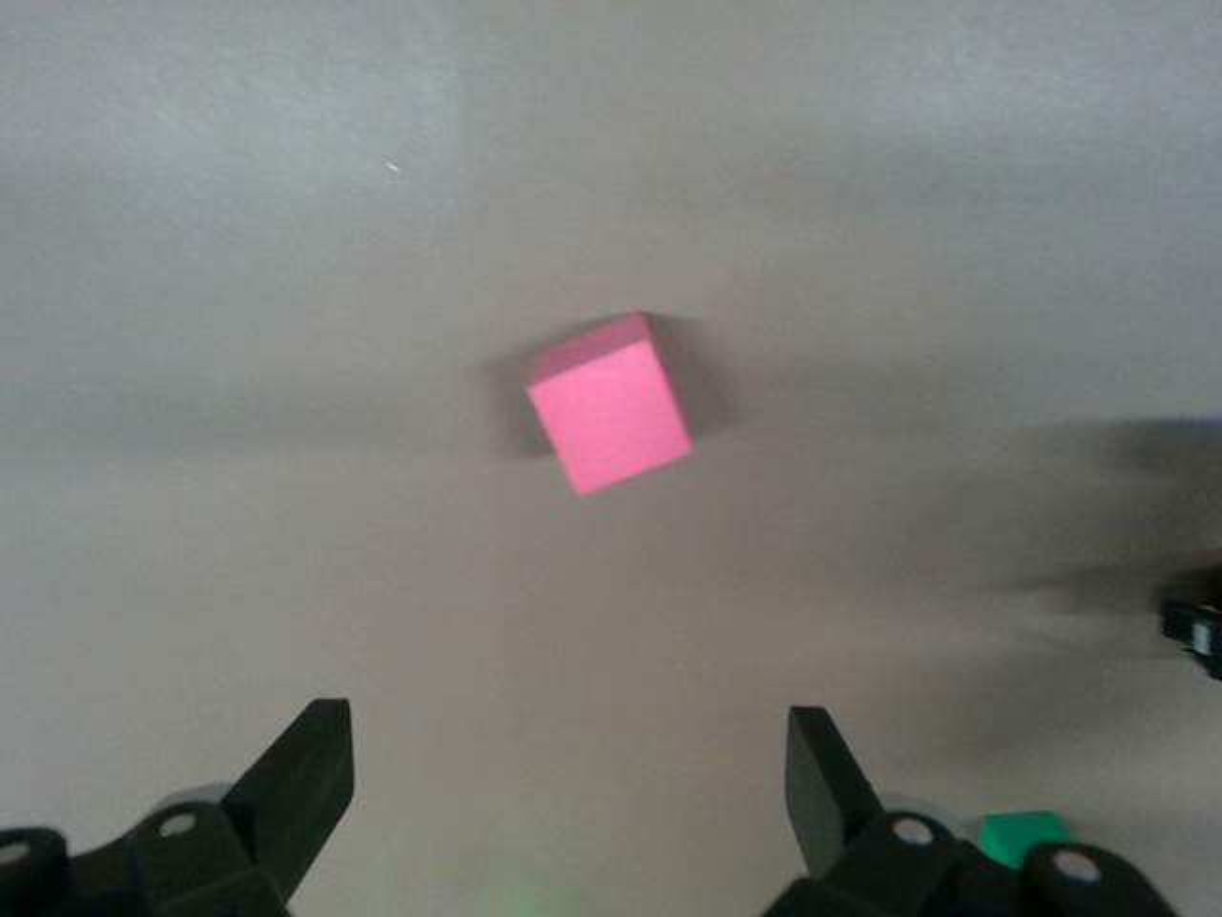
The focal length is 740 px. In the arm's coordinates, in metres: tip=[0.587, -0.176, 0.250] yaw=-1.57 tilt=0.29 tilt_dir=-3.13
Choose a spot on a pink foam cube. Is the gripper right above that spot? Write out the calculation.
Pink foam cube: pixel (611, 404)
Going straight down, the gripper lands at: (592, 444)
Error right in the picture ≈ 0.010 m
Error up in the picture ≈ 0.019 m
Picture right, in the arm's axes = (cos(yaw), sin(yaw)) = (cos(-1.57), sin(-1.57)) = (0.001, -1.000)
Picture up, in the arm's axes = (-sin(yaw), cos(yaw)) = (1.000, 0.001)
Move = error right × picture right + error up × picture up = 0.010 × (0.001, -1.000) + 0.019 × (1.000, 0.001) = (0.019, -0.010) m
Goal = tip + move = (0.587, -0.176) + (0.019, -0.010) = (0.606, -0.186) m
Length of the move = √(0.019² + (-0.010)²) = 0.021 m
Lined up (within 0.02 m)? 0.021 ≥ 0.02, so no
